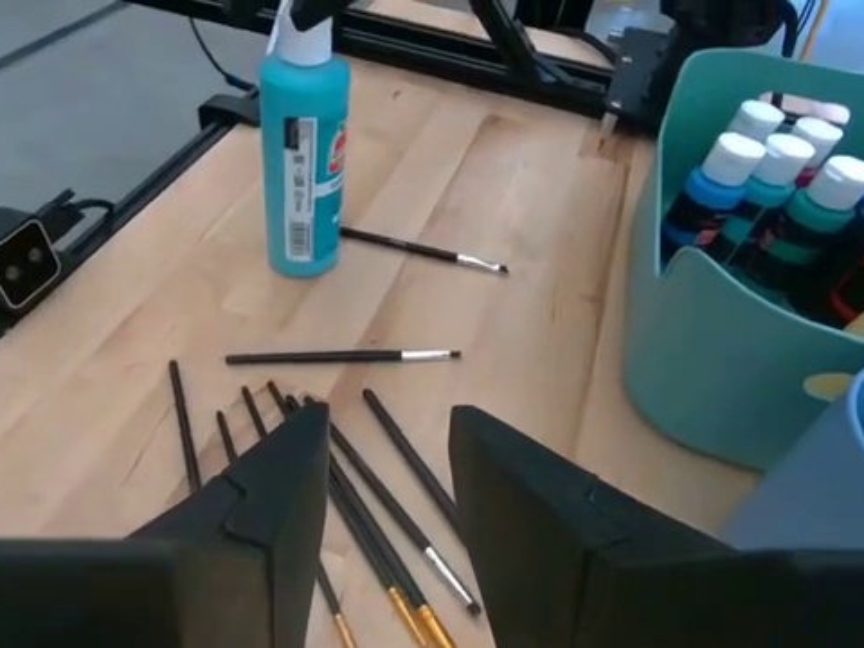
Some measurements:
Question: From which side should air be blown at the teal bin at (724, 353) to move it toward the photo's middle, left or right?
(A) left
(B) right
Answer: B

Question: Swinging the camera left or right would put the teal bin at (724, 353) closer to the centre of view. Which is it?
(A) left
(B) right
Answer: B

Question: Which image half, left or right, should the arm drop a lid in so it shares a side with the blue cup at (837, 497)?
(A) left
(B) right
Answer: B

